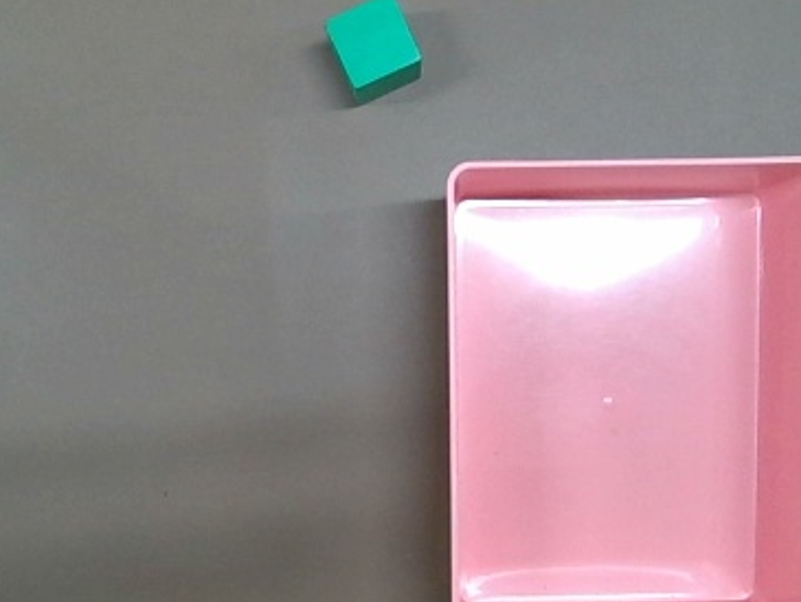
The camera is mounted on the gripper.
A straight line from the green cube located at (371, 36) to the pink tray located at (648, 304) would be 266 mm long.
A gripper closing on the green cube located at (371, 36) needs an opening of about 48 mm.
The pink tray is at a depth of 609 mm.
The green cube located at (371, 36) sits 553 mm from the camera.
